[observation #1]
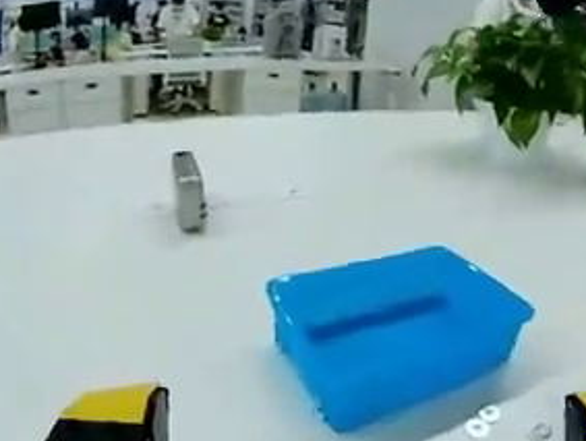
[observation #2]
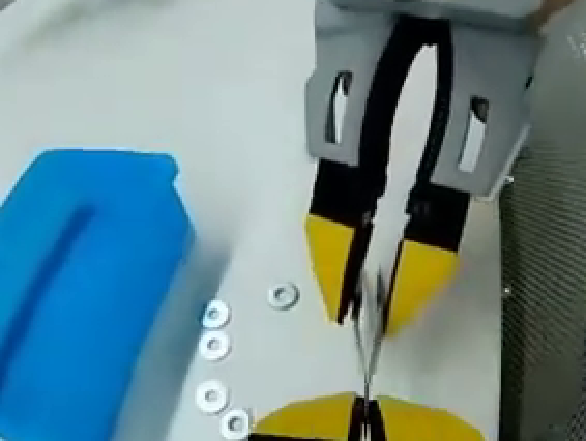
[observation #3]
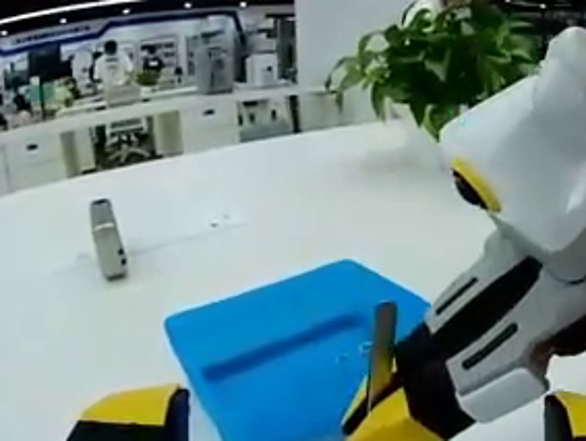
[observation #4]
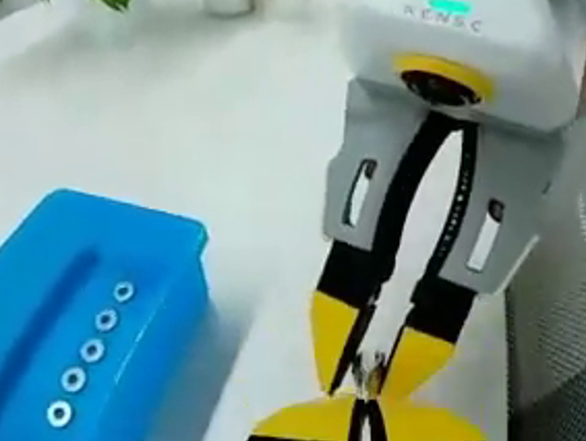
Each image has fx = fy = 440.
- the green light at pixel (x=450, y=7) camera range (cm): 8.4
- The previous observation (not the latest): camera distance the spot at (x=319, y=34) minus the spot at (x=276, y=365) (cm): 296.9
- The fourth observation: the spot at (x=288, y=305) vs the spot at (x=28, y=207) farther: spot at (x=28, y=207)
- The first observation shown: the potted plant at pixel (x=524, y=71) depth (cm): 61.0
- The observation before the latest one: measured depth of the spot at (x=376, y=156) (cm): 93.5
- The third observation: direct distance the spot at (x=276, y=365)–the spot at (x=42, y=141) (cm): 249.7
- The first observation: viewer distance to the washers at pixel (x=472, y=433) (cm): 24.1
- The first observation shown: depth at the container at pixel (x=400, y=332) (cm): 34.1
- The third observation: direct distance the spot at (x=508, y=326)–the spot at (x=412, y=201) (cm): 51.5
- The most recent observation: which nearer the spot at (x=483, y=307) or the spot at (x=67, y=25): spot at (x=483, y=307)
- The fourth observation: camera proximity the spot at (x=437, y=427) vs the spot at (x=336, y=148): spot at (x=437, y=427)
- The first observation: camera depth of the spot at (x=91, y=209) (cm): 56.7
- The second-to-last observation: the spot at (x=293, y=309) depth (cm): 35.2
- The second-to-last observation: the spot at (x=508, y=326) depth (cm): 14.8
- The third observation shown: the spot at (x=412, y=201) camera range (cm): 64.8
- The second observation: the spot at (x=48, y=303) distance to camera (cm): 24.4
